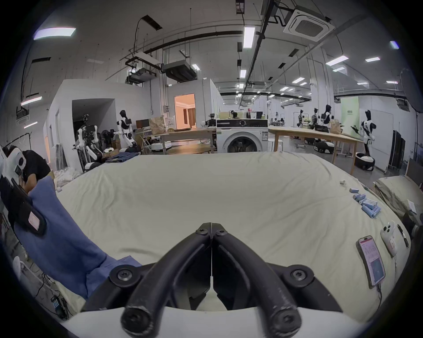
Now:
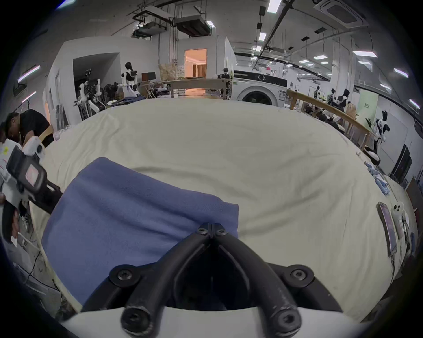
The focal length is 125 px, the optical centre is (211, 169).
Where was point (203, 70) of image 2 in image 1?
[194, 113]
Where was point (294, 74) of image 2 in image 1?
[277, 103]
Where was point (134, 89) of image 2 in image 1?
[129, 137]
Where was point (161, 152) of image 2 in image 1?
[147, 234]
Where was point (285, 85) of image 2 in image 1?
[265, 125]
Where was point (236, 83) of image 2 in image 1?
[221, 132]
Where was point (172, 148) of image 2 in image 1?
[155, 231]
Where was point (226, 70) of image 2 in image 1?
[212, 115]
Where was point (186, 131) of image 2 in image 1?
[167, 210]
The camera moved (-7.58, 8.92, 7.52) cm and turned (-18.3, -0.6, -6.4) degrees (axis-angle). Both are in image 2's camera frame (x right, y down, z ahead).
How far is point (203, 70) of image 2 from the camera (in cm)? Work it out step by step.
Same point in image 1: (194, 113)
Lens distortion: too large to triangulate
Estimated depth ~ 506.8 cm
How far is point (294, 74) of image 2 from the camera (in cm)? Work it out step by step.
Same point in image 1: (277, 103)
Lens distortion: too large to triangulate
Estimated depth ~ 478.7 cm
